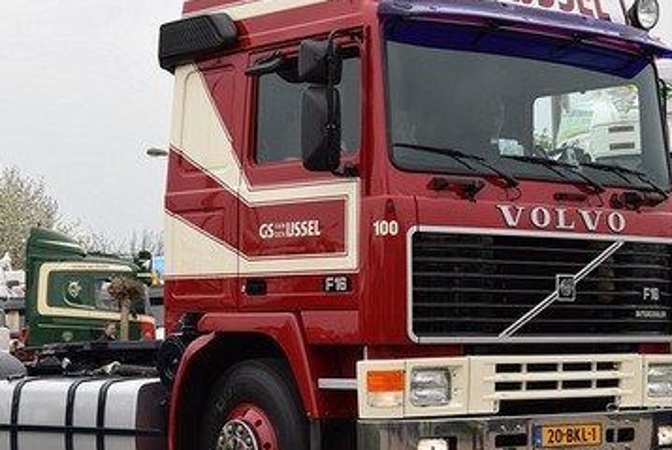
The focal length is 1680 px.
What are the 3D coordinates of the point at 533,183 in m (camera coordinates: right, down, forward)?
(1.17, -0.25, 9.96)

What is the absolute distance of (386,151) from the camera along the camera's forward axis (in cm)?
951

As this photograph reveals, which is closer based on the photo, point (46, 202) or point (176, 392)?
point (176, 392)

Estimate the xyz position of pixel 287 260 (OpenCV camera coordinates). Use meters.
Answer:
(-0.29, 0.21, 10.02)

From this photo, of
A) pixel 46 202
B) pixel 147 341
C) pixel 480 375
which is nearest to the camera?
pixel 480 375

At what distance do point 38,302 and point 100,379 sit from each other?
17.7 meters

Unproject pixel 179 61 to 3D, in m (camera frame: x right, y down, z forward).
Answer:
(-1.04, -1.09, 11.10)

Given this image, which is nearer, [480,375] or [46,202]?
[480,375]

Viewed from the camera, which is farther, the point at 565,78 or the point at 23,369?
the point at 23,369

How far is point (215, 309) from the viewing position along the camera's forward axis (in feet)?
34.5

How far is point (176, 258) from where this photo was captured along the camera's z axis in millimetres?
10920

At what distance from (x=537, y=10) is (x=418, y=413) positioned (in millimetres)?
2744

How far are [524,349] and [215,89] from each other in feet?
8.63

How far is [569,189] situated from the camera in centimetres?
1011

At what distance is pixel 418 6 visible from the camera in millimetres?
9674

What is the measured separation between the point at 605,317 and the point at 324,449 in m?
1.96

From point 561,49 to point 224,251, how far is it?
2451mm

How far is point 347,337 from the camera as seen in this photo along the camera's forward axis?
9.55m

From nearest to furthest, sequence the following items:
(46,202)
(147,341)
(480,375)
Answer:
(480,375)
(147,341)
(46,202)

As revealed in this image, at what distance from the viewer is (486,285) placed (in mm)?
9642

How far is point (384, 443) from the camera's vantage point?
363 inches

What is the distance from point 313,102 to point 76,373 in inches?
143

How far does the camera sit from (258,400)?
1000cm
